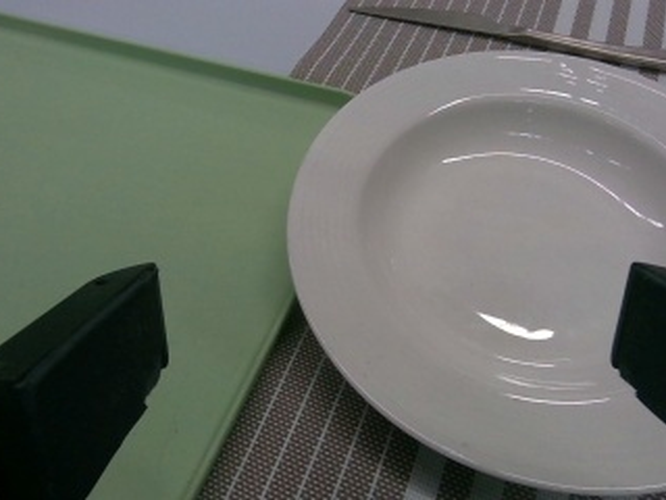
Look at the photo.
proximity winner the plate at (517, 259) vs the knife at (529, 38): plate
proximity winner the spot at pixel (107, 392) vs the tray at (61, 188): spot at pixel (107, 392)
proximity winner the spot at pixel (248, 398) vs the spot at pixel (107, 96): spot at pixel (248, 398)
proximity winner the spot at pixel (30, 101) vs the spot at pixel (67, 346): spot at pixel (67, 346)
depth reading for the spot at pixel (180, 334) (inches): 8
the spot at pixel (573, 344) camera range (inches): 7
true distance the spot at pixel (573, 344) to the tray at (61, 188) (inches): 11
spatial distance the knife at (529, 38) to the plate at (517, 259) (inches): 7
